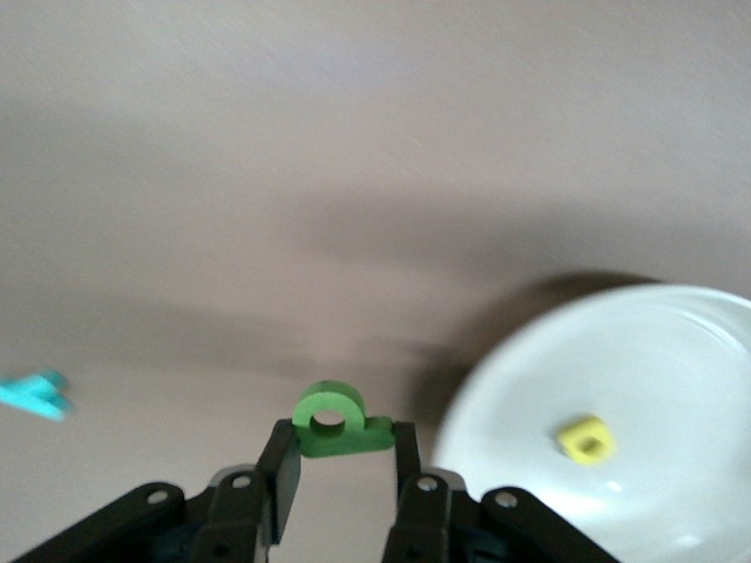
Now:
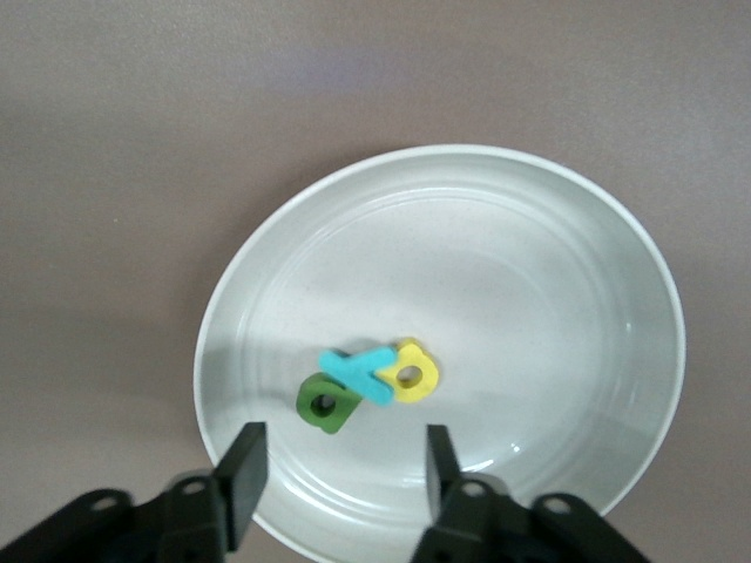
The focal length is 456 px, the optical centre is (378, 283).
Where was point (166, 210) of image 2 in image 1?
[407, 330]
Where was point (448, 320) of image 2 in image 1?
[626, 401]
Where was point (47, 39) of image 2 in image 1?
[331, 215]
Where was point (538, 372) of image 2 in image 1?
[697, 438]
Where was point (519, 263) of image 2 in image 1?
[688, 357]
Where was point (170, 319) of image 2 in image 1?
[403, 409]
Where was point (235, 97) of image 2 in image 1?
[469, 246]
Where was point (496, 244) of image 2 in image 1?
[670, 344]
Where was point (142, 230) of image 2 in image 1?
[388, 346]
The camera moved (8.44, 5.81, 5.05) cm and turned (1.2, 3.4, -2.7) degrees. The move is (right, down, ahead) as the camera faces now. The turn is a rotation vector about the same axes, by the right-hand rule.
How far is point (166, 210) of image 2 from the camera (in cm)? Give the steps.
Same point in image 1: (407, 330)
Lens distortion: small
Without the rotation = (407, 330) rotated by (-1.2, -3.4, 2.7) degrees = (377, 340)
Shift in x = 377 - 166 = 211 px
Pixels from centre = 377 - 378 = -1 px
Depth = (focal length * move right - pixels from centre * move ahead) / shift = (456 * 8.44 - (-1) * 5.05) / 211 = (3848.64 - (-5.05)) / 211 = 3853.69 / 211 = 18.3 cm
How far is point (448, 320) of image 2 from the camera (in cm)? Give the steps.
Same point in image 1: (626, 401)
Lens distortion: small
Without the rotation = (626, 401) rotated by (-1.2, -3.4, 2.7) degrees = (587, 418)
Shift in x = 587 - 448 = 139 px
Pixels from centre = 587 - 378 = 209 px
Depth = (focal length * move right - pixels from centre * move ahead) / shift = (456 * 8.44 - 209 * 5.05) / 139 = (3848.64 - 1055.45) / 139 = 2793.19 / 139 = 20.1 cm
